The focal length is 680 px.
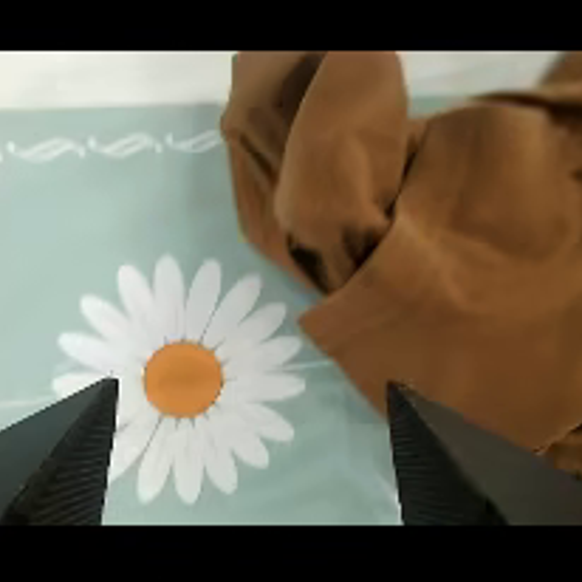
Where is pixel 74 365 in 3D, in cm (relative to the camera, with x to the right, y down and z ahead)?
(-9.7, 3.4, 30.2)

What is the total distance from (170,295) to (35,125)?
3.75 inches

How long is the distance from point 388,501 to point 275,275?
13.3 centimetres

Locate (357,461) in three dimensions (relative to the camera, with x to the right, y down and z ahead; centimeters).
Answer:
(3.4, 8.7, 34.7)

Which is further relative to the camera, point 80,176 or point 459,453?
point 80,176

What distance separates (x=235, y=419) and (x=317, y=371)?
0.154 feet

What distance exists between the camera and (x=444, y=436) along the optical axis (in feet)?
0.32

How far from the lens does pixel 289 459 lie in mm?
336

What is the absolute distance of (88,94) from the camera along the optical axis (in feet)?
0.98

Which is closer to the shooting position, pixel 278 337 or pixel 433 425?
pixel 433 425

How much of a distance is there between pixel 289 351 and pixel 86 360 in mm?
96

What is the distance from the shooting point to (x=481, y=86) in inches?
14.14

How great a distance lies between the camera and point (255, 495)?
0.33 meters

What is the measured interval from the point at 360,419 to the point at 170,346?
10.4 centimetres

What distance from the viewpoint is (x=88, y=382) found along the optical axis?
11.90 inches

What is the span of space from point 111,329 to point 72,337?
18 millimetres

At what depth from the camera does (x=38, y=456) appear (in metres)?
0.09

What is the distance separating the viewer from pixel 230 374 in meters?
0.32

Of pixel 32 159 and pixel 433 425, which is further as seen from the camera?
pixel 32 159

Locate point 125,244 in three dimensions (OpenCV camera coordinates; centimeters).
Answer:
(-7.5, -2.1, 30.6)

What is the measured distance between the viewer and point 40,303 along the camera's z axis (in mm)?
296
